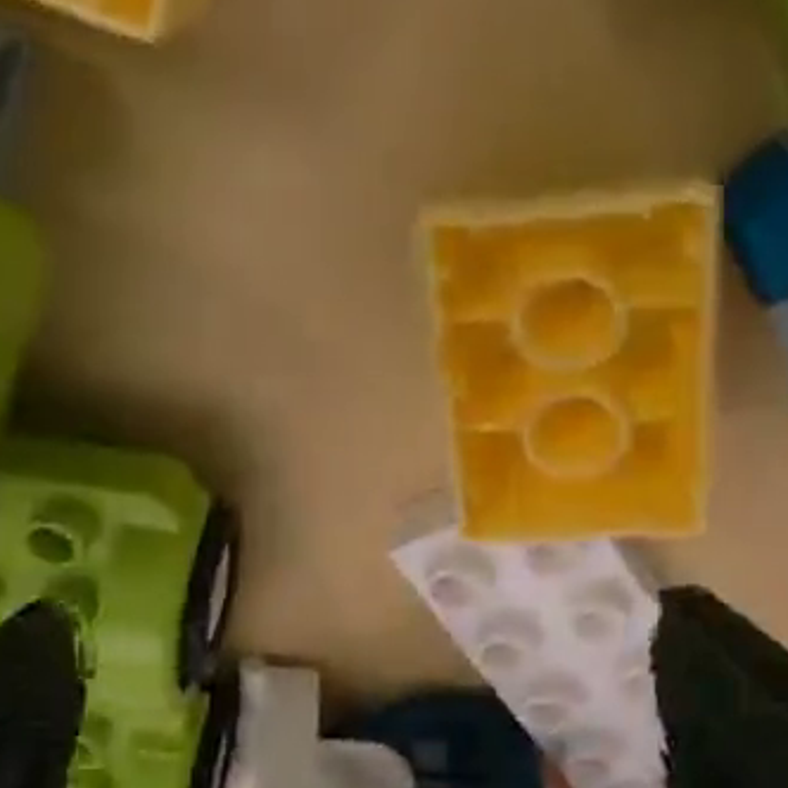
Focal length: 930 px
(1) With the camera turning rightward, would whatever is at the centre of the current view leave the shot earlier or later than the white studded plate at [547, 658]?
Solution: Earlier.
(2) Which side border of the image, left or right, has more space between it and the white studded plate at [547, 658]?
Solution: Left.
